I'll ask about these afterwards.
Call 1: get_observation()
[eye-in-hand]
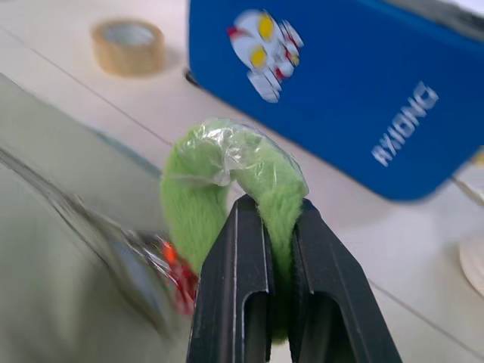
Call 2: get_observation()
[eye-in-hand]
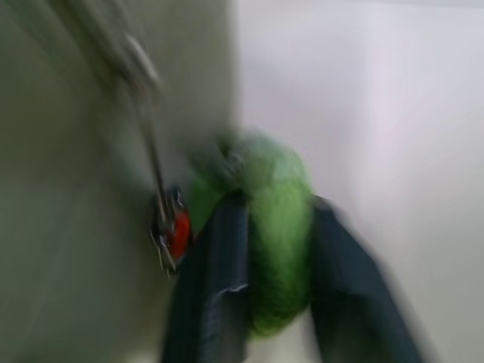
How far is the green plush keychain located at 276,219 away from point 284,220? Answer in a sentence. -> The green plush keychain located at 276,219 and point 284,220 are 0.002 m apart.
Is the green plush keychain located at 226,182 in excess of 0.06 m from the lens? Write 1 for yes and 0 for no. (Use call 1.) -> 1
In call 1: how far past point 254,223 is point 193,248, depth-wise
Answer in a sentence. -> How much farther point 193,248 is than point 254,223 from the camera: 0.040 m.
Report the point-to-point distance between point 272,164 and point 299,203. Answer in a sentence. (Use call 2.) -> The actual distance between point 272,164 and point 299,203 is close to 0.012 m.
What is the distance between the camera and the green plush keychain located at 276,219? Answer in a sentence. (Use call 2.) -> The distance between the lens and the green plush keychain located at 276,219 is 0.072 m.
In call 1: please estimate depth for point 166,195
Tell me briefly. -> Measured from the camera, point 166,195 is 0.108 m away.
